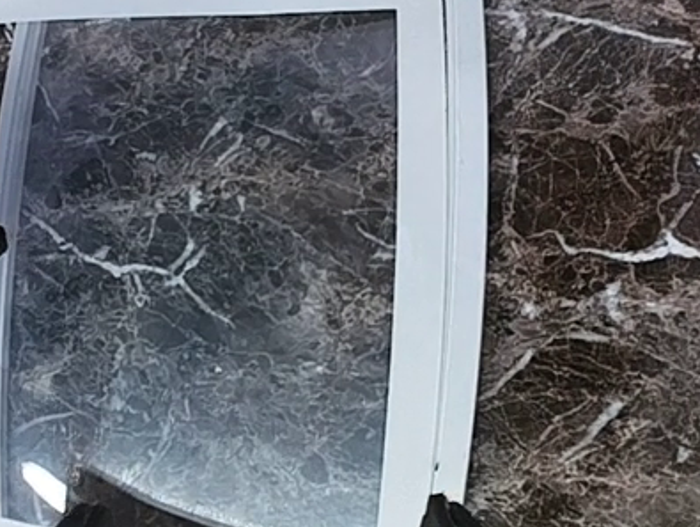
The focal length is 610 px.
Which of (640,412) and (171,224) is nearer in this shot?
(640,412)

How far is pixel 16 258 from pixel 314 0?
26.9 centimetres

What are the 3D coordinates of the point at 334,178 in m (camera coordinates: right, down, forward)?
(-0.008, -0.046, 0.325)

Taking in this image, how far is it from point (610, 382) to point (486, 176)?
120 millimetres

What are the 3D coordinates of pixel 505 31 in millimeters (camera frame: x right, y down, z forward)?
(86, -122, 304)

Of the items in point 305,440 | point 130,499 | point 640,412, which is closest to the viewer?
point 640,412

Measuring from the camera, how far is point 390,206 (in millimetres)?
315

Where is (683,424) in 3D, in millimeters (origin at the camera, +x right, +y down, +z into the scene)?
(168, 81, 269)

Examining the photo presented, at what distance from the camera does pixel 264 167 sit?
336 mm

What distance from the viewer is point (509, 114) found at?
302mm

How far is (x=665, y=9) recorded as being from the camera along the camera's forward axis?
0.280 m

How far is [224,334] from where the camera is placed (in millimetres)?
337

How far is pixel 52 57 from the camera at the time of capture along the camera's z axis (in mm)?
388

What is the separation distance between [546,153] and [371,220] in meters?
0.098

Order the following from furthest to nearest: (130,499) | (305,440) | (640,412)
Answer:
(130,499) → (305,440) → (640,412)

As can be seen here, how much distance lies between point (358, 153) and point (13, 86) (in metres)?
0.266

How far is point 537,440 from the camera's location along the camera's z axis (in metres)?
0.288

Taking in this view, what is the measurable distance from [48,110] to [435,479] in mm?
349

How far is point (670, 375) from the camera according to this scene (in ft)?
0.893

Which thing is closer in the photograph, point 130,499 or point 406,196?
point 406,196

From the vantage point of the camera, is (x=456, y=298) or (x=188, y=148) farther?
(x=188, y=148)

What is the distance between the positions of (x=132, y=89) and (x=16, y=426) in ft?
0.825

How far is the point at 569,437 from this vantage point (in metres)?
0.284
